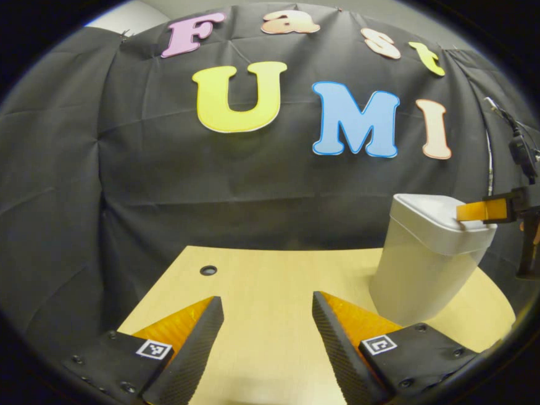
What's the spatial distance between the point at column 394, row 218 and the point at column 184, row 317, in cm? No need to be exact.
46 cm
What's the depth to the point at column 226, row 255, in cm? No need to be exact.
69 cm
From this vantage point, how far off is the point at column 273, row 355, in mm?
292 mm
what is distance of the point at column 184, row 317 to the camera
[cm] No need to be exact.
10 cm
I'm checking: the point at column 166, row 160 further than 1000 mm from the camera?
no
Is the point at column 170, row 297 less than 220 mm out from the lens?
no
